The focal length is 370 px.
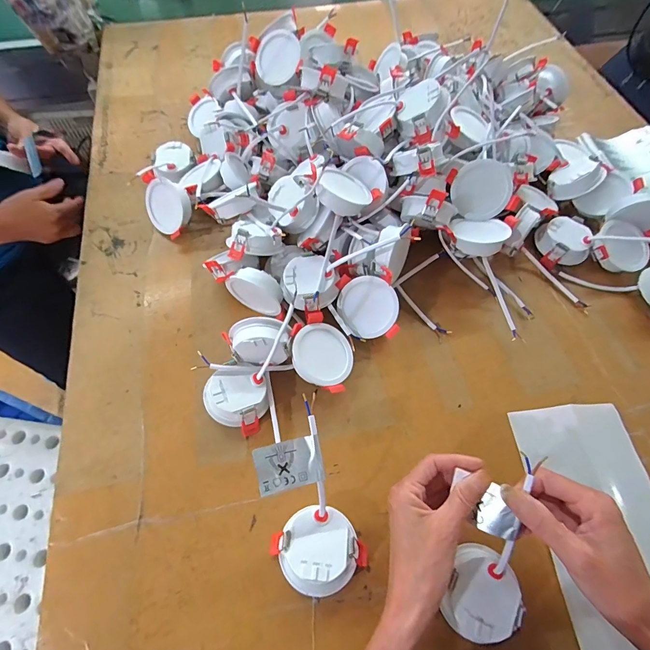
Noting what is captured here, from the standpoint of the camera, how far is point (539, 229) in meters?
0.53

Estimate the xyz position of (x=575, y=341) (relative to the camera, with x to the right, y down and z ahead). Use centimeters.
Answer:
(30.9, 2.0, 45.8)

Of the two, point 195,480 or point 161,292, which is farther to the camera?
point 161,292

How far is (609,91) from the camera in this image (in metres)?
0.71

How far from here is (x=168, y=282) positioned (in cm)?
49.7

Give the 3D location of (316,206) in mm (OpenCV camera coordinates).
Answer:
(-11, -147, 463)

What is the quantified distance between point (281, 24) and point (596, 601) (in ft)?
2.56

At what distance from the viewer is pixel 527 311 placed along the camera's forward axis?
1.560ft

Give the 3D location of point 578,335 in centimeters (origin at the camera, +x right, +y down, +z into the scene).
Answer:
(31.5, 1.3, 46.2)

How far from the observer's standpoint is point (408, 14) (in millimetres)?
852

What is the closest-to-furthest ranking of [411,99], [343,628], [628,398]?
[343,628]
[628,398]
[411,99]

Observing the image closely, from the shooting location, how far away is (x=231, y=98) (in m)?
0.57

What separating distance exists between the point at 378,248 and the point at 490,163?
0.623 feet

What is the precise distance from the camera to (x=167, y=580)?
0.34 meters

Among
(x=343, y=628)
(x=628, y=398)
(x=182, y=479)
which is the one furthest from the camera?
(x=628, y=398)

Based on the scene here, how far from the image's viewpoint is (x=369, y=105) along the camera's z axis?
0.53 m

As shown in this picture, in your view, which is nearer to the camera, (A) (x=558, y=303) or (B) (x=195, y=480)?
(B) (x=195, y=480)

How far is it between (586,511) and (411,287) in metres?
0.29

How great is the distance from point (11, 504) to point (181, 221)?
0.63m

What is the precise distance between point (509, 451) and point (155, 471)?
0.38m

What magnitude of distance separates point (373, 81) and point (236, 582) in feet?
2.23

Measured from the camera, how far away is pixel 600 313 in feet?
1.57

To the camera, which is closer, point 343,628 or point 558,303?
point 343,628
